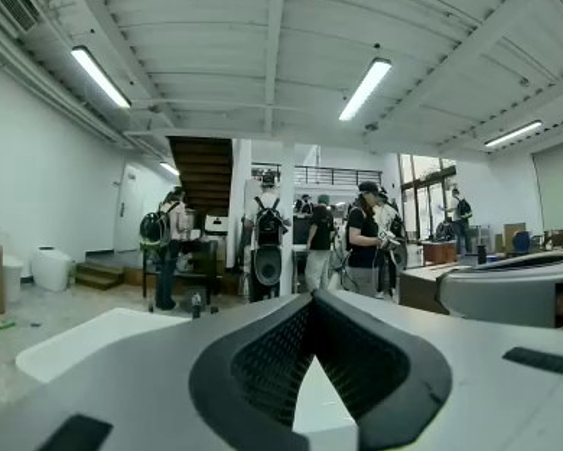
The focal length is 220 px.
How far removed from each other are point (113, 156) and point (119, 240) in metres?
1.752

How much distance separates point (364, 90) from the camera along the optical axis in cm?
184.9

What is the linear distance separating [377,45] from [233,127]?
251.9 centimetres

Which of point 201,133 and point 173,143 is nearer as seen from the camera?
point 201,133

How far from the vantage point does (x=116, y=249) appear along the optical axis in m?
4.278

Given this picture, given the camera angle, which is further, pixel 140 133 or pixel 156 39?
pixel 140 133

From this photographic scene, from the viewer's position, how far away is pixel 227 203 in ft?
16.811

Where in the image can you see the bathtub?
[93, 336]

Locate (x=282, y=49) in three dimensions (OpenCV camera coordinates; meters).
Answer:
(-0.046, -1.727, 1.738)

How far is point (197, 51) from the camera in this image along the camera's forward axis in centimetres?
179.0

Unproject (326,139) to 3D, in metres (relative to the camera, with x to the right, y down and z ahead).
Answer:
(0.785, -1.504, 3.560)

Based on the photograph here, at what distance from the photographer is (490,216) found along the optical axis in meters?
3.930

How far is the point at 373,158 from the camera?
507.7 cm

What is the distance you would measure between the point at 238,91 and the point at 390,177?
391.4 centimetres

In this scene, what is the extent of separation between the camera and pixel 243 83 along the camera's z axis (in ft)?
7.717

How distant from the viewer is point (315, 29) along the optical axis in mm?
1431

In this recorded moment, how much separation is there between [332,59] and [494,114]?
2.940m

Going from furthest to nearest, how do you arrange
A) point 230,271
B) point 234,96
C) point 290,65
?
point 230,271, point 234,96, point 290,65
